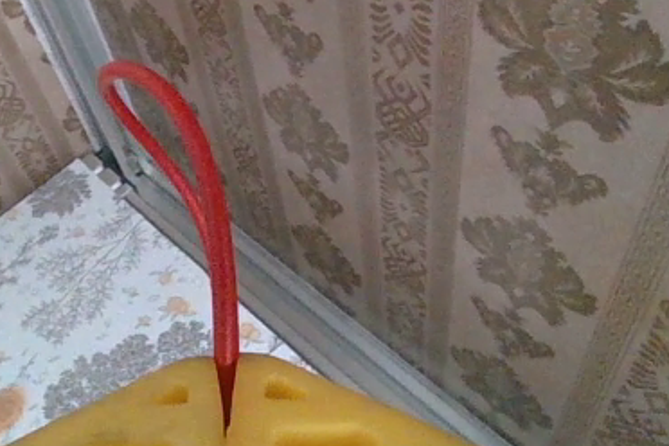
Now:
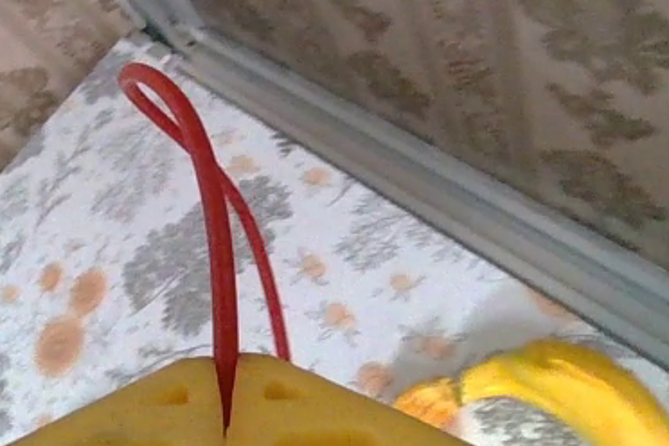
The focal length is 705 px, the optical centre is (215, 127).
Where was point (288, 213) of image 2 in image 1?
hidden
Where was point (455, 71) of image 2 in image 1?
[391, 264]
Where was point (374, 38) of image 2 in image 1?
[324, 219]
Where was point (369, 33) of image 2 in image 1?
[320, 213]
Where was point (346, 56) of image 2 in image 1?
[291, 225]
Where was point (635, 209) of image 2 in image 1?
[525, 413]
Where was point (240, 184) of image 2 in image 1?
[173, 325]
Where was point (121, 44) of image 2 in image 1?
[76, 163]
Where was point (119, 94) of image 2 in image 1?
[67, 213]
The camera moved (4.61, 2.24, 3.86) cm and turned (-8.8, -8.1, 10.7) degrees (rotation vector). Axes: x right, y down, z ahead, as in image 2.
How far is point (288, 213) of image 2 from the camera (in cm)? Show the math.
Match in image 1: hidden, so can't triangulate
Depth ≈ 46.4 cm
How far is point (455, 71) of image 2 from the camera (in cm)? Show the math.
Match in image 1: (391, 264)
Lens distortion: small
Corrected for the turn = (391, 264) rotated by (8.8, 8.1, -10.7) degrees = (511, 113)
Shift in x = 511 − 455 = 56 px
Pixels from centre = 511 − 215 = 296 px
Depth = (focal length × move right − pixels from centre × move ahead) ÷ shift = (705 × 4.61 − 296 × 3.86) ÷ 56 = (3250.05 − 1142.56) ÷ 56 = 2107.49 ÷ 56 = 37.6 cm
